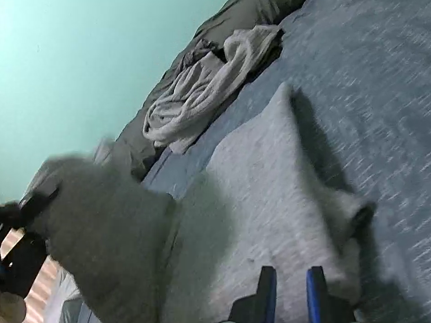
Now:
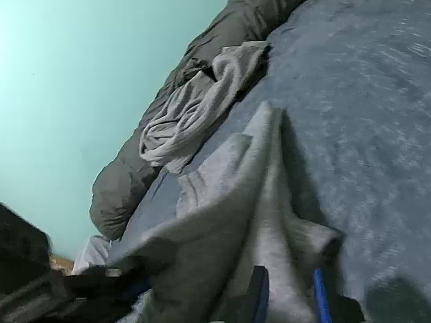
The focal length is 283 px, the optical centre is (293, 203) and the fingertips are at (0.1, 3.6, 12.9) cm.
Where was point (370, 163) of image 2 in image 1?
[401, 133]
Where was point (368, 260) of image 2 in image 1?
[404, 228]
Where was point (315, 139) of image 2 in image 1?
[338, 113]
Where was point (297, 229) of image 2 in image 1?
[325, 197]
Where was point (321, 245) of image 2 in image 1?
[352, 212]
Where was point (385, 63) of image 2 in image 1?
[413, 42]
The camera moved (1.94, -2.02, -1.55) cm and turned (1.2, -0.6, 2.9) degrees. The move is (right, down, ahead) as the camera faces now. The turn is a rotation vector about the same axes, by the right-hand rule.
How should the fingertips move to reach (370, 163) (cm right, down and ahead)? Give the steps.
In image 1: (401, 133)
Lens distortion: too large to triangulate
Depth ≈ 19.8 cm
Right of the camera ≈ 5.6 cm
Down from the camera ≈ -2.9 cm
From the fingertips = (right, down, depth) - fingertips = (5.6, -2.9, 19.8) - (0.1, 3.6, 12.9) = (5.5, -6.5, 6.9) cm
Between the fingers? no
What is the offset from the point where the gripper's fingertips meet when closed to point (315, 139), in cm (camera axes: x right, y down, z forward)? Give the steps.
In image 1: (338, 113)
Lens distortion: too large to triangulate
Depth ≈ 28.0 cm
Right of the camera = (x - centre x) · depth / focal length = (315 - 293) · 28.0 / 283 = 2.2 cm
Down from the camera = (y - centre y) · depth / focal length = (139 - 203) · 28.0 / 283 = -6.3 cm
From the fingertips = (right, down, depth) - fingertips = (2.2, -6.3, 28.0) - (0.1, 3.6, 12.9) = (2.1, -9.9, 15.1) cm
Between the fingers? no
